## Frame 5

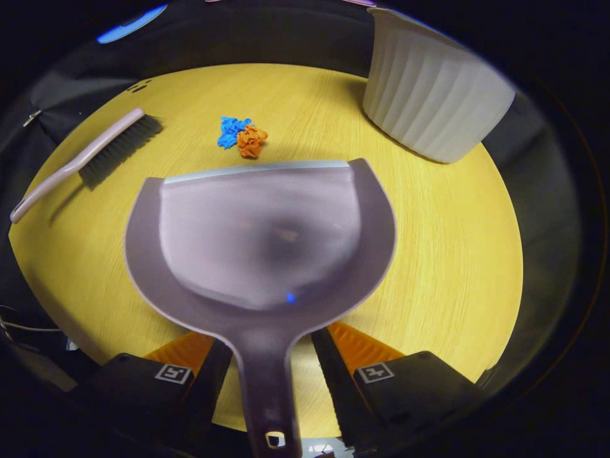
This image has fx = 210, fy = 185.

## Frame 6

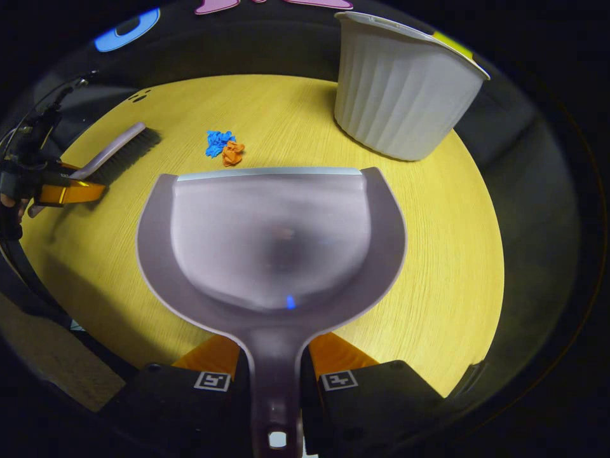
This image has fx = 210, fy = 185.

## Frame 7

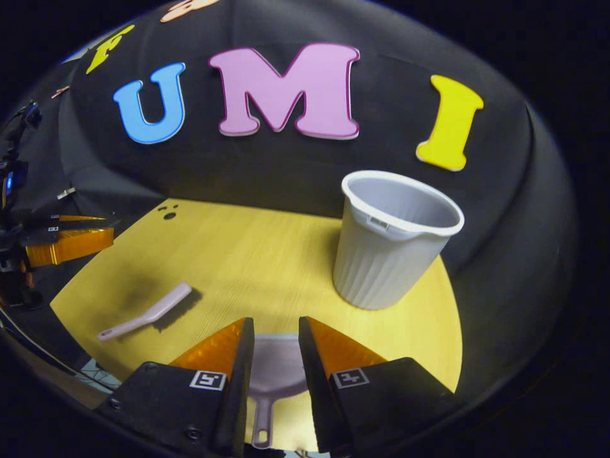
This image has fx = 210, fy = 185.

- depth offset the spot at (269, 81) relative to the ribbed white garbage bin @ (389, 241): 82 mm
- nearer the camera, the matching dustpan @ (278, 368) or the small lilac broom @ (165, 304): the matching dustpan
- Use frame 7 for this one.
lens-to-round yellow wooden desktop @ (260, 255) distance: 533 mm
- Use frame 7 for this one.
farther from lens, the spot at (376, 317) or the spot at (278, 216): the spot at (278, 216)
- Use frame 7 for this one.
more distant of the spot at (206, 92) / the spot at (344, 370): the spot at (206, 92)
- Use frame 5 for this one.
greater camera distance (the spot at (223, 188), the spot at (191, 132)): the spot at (191, 132)
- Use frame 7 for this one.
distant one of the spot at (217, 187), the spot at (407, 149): the spot at (217, 187)
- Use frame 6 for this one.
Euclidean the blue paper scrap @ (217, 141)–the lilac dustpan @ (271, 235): 191 mm
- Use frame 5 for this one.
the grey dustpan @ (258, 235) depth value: 163 mm
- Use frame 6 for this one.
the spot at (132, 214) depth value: 201 mm
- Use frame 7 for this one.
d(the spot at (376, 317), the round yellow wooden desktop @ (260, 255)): 345 mm
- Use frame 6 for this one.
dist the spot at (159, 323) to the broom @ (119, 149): 311 mm
